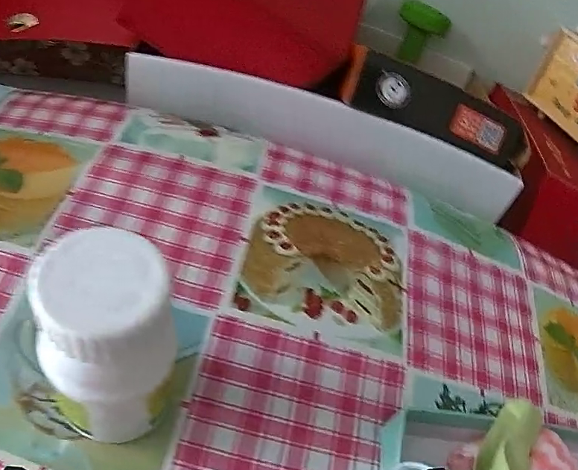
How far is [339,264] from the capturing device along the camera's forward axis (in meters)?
0.314

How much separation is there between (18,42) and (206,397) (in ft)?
1.827

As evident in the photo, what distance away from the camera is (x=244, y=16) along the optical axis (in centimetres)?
37.5

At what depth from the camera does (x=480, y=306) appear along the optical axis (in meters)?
0.327

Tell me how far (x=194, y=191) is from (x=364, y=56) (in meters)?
0.197

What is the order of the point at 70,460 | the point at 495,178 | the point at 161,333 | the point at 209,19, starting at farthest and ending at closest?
the point at 495,178 → the point at 209,19 → the point at 70,460 → the point at 161,333

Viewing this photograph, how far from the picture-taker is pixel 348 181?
375 millimetres

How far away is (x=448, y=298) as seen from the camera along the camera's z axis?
32.3 centimetres

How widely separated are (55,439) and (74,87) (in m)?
0.489

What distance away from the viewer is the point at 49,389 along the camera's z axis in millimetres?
204

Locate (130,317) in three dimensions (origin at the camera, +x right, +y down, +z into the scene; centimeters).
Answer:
(-5.0, 2.5, 13.7)

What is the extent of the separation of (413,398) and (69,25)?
18.44 inches

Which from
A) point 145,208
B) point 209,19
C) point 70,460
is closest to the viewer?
point 70,460

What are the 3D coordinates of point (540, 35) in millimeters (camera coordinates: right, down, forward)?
(384, -323, 576)

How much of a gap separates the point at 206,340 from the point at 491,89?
620mm

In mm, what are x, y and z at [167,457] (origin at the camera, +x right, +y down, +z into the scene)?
(-58, 107, 198)

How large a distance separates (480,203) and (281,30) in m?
0.250

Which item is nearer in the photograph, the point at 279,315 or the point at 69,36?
the point at 279,315

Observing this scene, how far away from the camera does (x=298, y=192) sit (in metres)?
0.350

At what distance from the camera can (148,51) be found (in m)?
0.414

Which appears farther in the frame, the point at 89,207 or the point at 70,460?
the point at 89,207

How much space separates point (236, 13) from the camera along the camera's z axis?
1.230 feet
